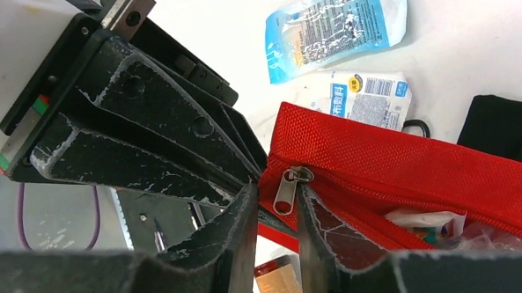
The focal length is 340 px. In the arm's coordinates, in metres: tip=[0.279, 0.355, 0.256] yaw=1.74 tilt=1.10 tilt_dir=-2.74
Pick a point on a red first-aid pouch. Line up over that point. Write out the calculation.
Red first-aid pouch: at (371, 171)
Spot straight below the gripper: (277, 189)
Gap right in the picture ~ 0.041 m
Gap up in the picture ~ 0.006 m
Picture right, in the arm's axes = (cos(yaw), sin(yaw)) = (cos(1.74), sin(1.74)) = (-0.168, 0.986)
Picture up, in the arm's axes = (-sin(yaw), cos(yaw)) = (-0.986, -0.168)
Move = gap right * picture right + gap up * picture up = 0.041 * (-0.168, 0.986) + 0.006 * (-0.986, -0.168) = (-0.013, 0.039) m
New position = tip + move = (0.279, 0.355) + (-0.013, 0.039) = (0.266, 0.394) m
Distance to move = sqrt((-0.013)**2 + 0.039**2) = 0.041 m
Lined up before the move (within 0.02 m)? 0.041 >= 0.02, so no
